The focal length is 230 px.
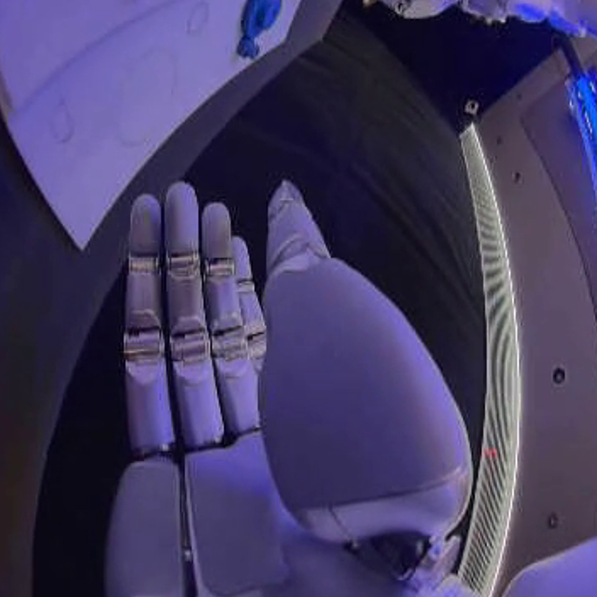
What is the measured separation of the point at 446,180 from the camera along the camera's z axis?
1.46 metres

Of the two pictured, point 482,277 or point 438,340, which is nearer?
point 438,340

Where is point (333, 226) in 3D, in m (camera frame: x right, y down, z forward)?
(0.136, -0.227, 0.878)

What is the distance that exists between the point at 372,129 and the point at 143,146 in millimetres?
1331

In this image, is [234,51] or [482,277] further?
[482,277]

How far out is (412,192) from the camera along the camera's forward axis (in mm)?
1182

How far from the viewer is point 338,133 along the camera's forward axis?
1.01 m

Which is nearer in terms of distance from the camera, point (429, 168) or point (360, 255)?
point (360, 255)

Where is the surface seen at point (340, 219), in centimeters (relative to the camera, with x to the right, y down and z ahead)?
(16.8, -25.5, 90.0)

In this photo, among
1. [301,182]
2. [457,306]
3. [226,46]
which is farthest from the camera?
[457,306]

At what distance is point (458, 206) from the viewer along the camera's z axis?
146.1cm

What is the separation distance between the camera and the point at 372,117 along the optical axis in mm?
1177

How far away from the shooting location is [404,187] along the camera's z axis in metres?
1.15

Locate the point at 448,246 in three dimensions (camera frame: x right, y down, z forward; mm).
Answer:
(944, -256, 1251)

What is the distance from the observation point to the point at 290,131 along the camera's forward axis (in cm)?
88.6

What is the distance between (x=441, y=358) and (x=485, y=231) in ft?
3.92

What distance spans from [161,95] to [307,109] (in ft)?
3.41

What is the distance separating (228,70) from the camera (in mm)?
196

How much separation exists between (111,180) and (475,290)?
1.84 metres

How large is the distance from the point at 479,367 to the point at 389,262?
93.4 cm

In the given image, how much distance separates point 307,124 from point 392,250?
1.995ft

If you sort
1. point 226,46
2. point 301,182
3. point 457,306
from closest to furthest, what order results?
point 226,46, point 301,182, point 457,306

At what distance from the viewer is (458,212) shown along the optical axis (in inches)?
56.42
